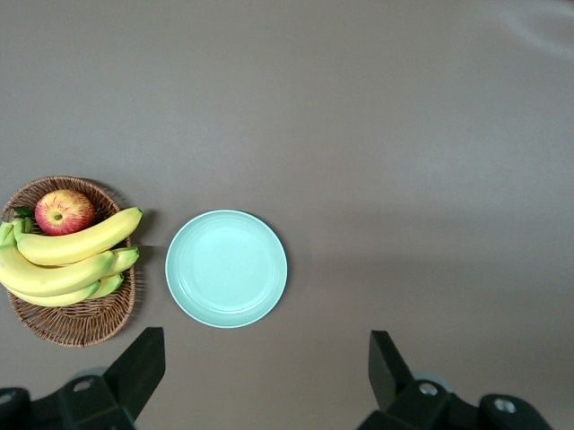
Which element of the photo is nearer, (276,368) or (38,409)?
(38,409)

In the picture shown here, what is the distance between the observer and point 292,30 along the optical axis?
1.807 feet

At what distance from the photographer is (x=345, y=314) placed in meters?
0.607

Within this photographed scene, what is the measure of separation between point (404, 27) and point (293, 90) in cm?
20.6

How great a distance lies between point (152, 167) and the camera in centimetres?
56.8

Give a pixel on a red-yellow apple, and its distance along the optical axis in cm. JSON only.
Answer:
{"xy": [65, 211], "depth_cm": 50.2}

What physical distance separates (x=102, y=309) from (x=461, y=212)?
635 mm

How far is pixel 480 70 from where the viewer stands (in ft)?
1.864

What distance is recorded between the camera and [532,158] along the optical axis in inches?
23.12

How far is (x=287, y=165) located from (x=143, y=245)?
0.911ft

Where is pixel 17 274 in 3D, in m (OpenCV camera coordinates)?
(-0.379, 0.078, 0.479)

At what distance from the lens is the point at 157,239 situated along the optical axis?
582 millimetres

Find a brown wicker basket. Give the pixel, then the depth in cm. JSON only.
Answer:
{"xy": [72, 325], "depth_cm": 57.8}

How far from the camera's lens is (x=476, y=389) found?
24.89 inches

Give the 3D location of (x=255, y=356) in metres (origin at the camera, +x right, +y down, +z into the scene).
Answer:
(-0.061, 0.242, 0.611)

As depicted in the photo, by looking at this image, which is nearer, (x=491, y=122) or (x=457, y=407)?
(x=457, y=407)

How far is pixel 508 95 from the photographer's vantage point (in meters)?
0.574

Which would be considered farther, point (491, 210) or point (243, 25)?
point (491, 210)

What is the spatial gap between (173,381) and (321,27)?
650 millimetres
